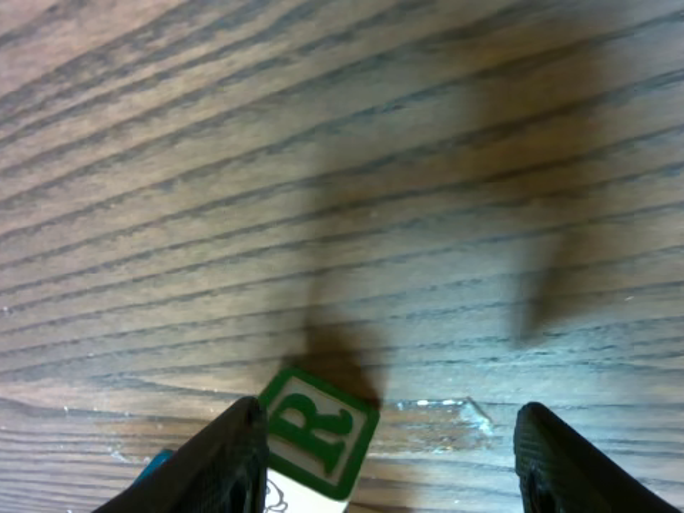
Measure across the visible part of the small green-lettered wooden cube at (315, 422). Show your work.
Actual size ≈ 2.4 cm
Edge pixels: (290, 478), (331, 388)
Size in pixels = √((331 − 290)² + (478 − 388)²) = 99 px
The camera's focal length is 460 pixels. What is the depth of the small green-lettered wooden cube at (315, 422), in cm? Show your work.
Depth = focal length × actual size / size in pixels = 460 × 2.4 / 99 = 11.2 cm
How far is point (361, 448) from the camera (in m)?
0.11
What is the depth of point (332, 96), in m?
0.09
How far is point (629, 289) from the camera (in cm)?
9.8
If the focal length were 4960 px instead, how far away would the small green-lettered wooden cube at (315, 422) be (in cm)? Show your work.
Depth = focal length × actual size / size in pixels = 4960 × 2.4 / 99 = 120.2 cm
